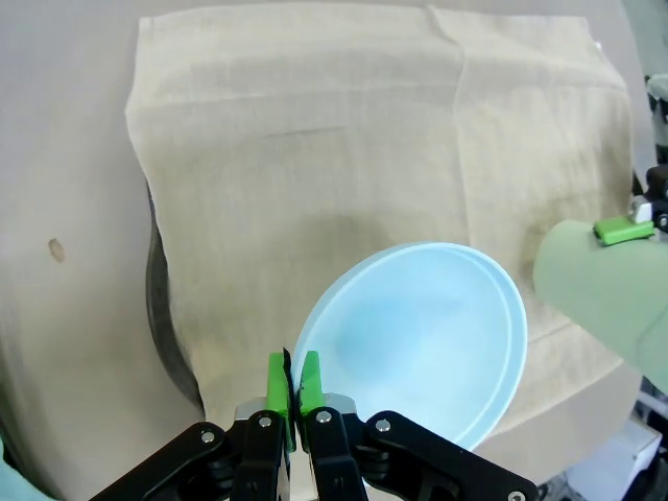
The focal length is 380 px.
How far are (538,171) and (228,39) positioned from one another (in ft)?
0.809

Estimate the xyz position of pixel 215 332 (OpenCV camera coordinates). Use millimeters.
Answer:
(-67, 45, 221)

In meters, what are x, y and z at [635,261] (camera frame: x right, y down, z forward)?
(0.172, 0.002, 0.161)

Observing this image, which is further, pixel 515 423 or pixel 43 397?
pixel 515 423

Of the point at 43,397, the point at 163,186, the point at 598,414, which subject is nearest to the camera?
the point at 163,186

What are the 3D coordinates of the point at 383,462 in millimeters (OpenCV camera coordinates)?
(16, 58, 96)

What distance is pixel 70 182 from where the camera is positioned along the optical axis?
20.1cm

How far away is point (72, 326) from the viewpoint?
214 millimetres

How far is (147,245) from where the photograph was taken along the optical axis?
219mm

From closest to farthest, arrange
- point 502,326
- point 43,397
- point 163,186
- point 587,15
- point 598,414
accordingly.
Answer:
point 502,326 → point 163,186 → point 43,397 → point 587,15 → point 598,414

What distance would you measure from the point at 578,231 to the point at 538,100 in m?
0.113

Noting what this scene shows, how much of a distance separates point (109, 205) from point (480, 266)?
0.699 feet

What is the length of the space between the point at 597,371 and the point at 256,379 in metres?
0.324

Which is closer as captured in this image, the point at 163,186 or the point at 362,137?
the point at 163,186

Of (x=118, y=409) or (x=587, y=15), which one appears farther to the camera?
(x=587, y=15)

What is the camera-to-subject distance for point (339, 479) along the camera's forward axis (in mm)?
76

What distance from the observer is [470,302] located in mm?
164

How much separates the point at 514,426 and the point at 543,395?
39 mm

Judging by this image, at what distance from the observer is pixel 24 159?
190 millimetres

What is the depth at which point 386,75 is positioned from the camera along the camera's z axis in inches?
8.78

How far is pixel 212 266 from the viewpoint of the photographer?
0.215 m

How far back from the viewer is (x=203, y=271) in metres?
0.213

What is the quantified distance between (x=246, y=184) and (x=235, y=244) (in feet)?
0.119
